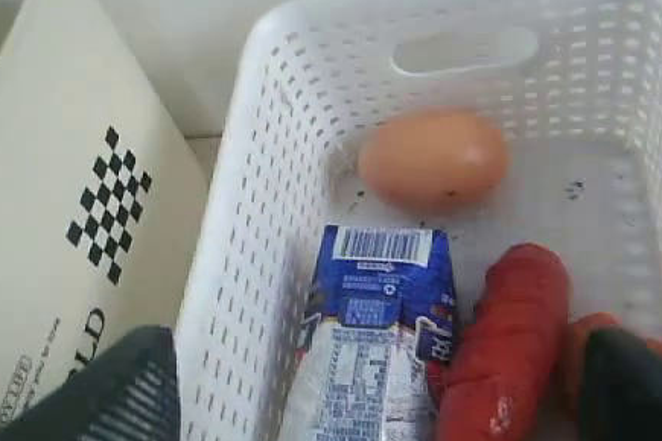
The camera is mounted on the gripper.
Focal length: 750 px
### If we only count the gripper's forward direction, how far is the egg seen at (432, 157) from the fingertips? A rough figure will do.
16 centimetres

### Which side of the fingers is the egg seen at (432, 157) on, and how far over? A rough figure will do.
right by 2 centimetres

